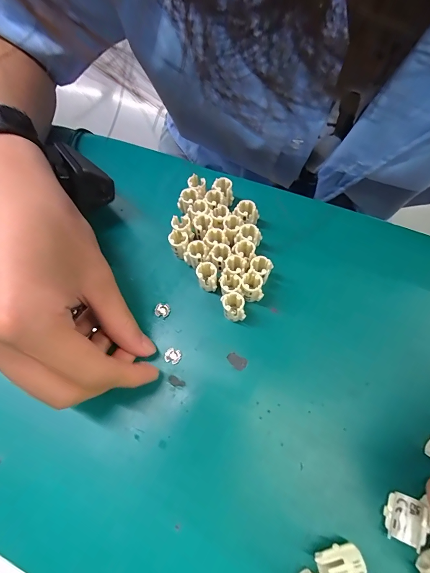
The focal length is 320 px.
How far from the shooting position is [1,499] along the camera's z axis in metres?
0.19

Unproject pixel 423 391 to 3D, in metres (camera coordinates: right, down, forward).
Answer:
(0.148, 0.075, 0.228)

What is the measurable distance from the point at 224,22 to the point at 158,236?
0.553 feet

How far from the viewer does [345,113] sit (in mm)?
280

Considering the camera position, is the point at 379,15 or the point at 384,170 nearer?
the point at 379,15

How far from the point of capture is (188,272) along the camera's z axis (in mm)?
250

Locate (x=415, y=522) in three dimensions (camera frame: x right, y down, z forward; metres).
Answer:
(0.104, 0.123, 0.166)

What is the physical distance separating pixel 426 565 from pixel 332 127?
31.6cm

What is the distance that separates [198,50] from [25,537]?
352mm

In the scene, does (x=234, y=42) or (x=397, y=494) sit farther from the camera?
(x=234, y=42)

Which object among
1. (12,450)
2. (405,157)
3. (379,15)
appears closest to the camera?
(12,450)

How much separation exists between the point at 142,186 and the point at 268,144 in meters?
0.13

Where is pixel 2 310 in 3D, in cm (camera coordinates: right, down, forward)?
(-9.1, 1.0, 13.7)

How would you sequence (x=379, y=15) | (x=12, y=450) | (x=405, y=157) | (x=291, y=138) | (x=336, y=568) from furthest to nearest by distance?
1. (x=291, y=138)
2. (x=405, y=157)
3. (x=379, y=15)
4. (x=12, y=450)
5. (x=336, y=568)

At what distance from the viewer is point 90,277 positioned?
180mm

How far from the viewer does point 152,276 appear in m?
0.25

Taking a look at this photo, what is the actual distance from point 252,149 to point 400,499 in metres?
0.30

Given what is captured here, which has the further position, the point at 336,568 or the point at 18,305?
the point at 336,568

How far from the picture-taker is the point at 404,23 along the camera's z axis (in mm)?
221

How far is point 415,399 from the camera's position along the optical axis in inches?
8.84

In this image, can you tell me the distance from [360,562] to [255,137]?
321 millimetres

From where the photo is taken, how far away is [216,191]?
255mm

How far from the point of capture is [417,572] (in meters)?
0.16
